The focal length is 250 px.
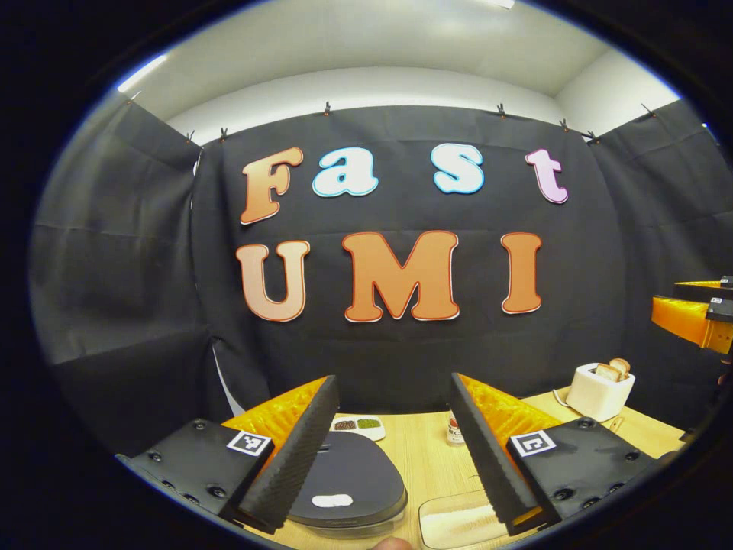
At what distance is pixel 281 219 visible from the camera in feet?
2.748

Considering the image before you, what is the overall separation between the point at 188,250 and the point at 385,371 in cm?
100.3

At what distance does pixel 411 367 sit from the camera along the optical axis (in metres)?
0.747

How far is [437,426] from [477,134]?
1.177 m

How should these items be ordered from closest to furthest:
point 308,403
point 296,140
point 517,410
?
point 517,410
point 308,403
point 296,140

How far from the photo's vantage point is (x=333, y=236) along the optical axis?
0.797m

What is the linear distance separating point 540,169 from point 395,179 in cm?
56.1

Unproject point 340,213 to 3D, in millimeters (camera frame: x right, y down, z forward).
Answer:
(-91, -233, 793)

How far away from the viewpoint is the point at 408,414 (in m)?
0.737

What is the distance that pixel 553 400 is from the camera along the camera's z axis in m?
0.572

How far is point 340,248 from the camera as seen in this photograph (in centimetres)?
79.2

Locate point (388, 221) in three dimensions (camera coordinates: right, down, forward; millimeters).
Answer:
(67, -193, 762)

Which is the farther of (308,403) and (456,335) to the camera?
(456,335)

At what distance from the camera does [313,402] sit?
10.6 cm

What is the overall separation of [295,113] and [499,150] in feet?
3.012

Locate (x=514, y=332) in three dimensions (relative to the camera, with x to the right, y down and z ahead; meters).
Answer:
(0.483, 0.217, 0.678)

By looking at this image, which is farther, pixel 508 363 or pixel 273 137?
pixel 273 137

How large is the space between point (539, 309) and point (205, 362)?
134.8cm

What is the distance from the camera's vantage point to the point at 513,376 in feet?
2.216

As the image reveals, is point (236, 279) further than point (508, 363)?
Yes

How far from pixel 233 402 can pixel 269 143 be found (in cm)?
136.6

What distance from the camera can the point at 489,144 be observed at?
70.0cm

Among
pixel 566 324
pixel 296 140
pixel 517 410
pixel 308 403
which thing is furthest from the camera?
pixel 296 140
